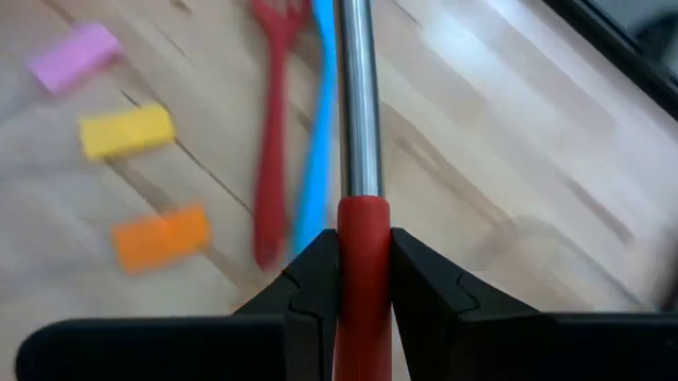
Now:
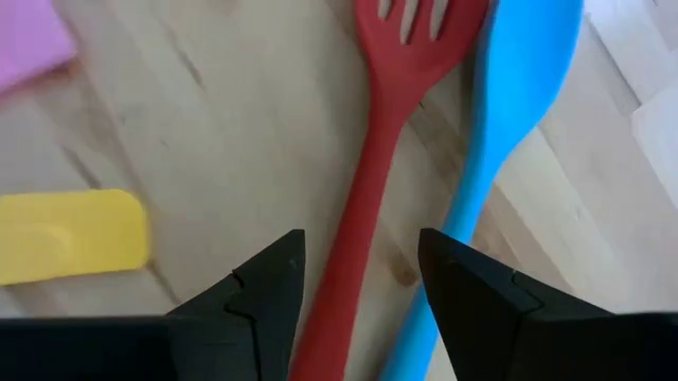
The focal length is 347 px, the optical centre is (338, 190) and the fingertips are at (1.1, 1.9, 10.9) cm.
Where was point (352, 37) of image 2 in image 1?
[254, 18]
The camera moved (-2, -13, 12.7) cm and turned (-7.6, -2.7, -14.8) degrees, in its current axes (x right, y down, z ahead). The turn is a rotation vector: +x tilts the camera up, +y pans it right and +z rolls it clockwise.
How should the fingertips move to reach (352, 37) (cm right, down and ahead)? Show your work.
Same point in image 1: (254, 18)
Lens distortion: small
Corrected for the turn = (254, 18) rotated by (7.6, 2.7, 14.8) degrees = (321, -57)
Disparity in y = -57 − 37 = -94 px
Pixels from centre = -57 − 190 = -247 px
Depth = (focal length × move down − pixels from centre × move ahead) / disparity = (347 × (-13) − (-247) × 12.7) / (-94) = (-4511 − (-3136.9)) / (-94) = -1374.1 / (-94) = 14.6 cm
Right of the camera = (x − centre x) × depth / focal length = (352 − 338) × 14.6 / 347 = 0.6 cm
Down from the camera = (y − centre y) × depth / focal length = (37 − 190) × 14.6 / 347 = -6.4 cm
From the fingertips = (right, down, depth) − fingertips = (0.6, -6.4, 14.6) − (1.1, 1.9, 10.9) = (-0.5, -8.3, 3.7) cm
Would closing now pinch that exact spot? no
